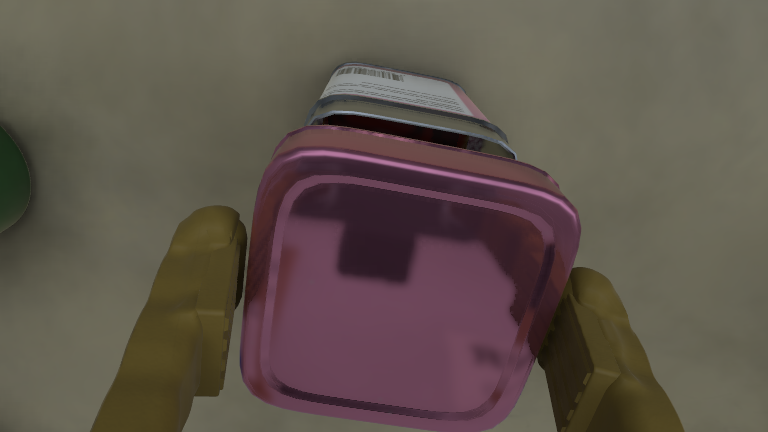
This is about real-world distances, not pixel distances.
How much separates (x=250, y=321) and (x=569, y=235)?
0.079 m

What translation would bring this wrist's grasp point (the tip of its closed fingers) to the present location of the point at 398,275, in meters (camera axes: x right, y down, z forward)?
(0.000, -0.005, -0.015)

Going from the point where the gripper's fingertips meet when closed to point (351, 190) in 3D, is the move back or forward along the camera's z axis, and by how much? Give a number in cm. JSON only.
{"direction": "back", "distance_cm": 2.4}

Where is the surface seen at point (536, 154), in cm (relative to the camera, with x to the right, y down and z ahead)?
(8.5, -3.4, 27.9)

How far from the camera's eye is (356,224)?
0.114 metres

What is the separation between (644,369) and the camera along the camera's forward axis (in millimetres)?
106

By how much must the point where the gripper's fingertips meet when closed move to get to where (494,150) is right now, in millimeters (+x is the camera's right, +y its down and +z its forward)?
(39, -44, 59)

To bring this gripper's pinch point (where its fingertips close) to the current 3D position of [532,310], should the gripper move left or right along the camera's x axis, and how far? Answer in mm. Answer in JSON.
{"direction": "right", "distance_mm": 33}

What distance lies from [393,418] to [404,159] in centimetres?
7.4

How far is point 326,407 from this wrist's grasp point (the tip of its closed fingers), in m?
0.038

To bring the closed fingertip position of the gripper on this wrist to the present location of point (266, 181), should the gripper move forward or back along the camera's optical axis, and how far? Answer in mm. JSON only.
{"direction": "back", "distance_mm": 26}

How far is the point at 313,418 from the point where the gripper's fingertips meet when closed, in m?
0.263

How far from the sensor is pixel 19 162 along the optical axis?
269 mm

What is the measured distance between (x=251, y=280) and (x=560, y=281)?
0.242ft

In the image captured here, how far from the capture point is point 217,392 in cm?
10.1

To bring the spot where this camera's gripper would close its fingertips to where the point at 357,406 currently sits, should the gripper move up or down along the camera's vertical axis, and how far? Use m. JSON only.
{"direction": "down", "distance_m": 0.033}

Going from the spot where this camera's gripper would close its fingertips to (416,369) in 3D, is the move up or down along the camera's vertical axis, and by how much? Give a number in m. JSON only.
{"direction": "down", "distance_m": 0.021}

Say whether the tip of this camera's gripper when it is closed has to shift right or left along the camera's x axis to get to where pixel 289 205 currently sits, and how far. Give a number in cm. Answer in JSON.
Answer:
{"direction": "left", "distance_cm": 2.5}

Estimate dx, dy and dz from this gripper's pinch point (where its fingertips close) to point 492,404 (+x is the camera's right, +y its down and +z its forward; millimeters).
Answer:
(26, 32, 1)

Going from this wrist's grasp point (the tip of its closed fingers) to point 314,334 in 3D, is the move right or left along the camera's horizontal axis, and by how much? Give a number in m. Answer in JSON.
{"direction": "left", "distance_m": 0.021}
